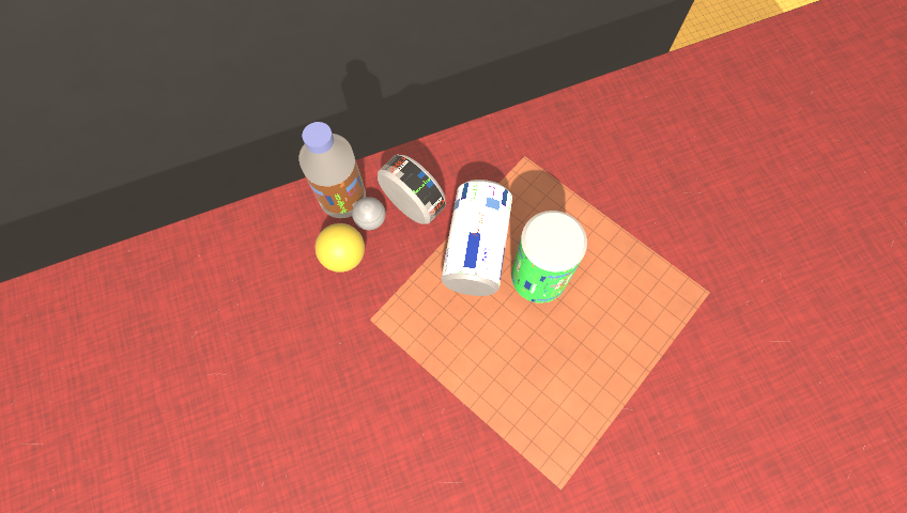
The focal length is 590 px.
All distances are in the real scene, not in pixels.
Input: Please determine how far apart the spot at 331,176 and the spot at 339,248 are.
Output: 81 millimeters
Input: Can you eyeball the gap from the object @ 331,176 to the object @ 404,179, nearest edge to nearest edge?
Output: 20 millimeters
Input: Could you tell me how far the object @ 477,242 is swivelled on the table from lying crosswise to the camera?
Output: 81°
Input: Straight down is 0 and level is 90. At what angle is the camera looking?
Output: 20°
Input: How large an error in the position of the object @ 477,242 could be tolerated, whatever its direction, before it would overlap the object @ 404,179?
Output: 10 millimeters
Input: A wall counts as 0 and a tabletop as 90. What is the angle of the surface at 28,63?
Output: 0°
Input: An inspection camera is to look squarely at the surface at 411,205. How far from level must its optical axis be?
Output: 1°
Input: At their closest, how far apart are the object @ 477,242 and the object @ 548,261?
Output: 12 millimeters
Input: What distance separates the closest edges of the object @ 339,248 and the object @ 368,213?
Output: 9 millimeters
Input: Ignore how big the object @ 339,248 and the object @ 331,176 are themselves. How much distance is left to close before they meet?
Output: 22 millimeters
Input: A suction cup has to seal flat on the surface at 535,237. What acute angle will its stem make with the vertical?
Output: 0°
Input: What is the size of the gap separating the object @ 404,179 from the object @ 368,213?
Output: 13 millimeters
